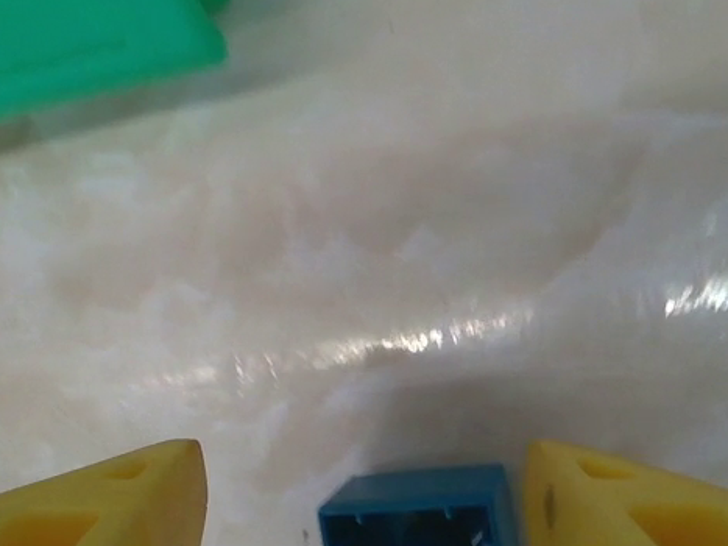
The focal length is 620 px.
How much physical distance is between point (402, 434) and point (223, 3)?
0.106 metres

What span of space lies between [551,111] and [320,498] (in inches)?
3.75

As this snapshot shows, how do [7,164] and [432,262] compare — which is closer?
[432,262]

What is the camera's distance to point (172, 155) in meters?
0.149

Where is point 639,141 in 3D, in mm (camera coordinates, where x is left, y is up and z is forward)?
(-53, 25, 116)

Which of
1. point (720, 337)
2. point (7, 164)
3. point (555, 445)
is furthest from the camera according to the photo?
point (7, 164)

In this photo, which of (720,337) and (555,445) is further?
(720,337)

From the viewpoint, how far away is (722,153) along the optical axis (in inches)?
4.38

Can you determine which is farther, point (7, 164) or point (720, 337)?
point (7, 164)

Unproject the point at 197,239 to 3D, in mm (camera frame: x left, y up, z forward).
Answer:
(40, 8, 147)

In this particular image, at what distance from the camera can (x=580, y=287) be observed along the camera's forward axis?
11.9cm

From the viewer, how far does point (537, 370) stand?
12.2 cm

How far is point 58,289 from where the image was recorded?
0.160 meters

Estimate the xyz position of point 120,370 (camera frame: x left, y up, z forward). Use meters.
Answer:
(0.061, -0.024, 0.154)

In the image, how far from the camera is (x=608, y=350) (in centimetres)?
11.8

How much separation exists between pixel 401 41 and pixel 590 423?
0.286 ft

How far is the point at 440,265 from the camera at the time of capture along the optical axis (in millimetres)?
128

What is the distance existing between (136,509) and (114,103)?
117mm

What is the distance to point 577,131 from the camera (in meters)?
0.119

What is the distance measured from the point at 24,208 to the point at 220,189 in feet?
0.201

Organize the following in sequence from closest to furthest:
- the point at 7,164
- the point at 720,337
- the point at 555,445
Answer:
1. the point at 555,445
2. the point at 720,337
3. the point at 7,164

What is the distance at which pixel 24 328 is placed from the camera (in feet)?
0.537

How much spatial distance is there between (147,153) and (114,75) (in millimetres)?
35
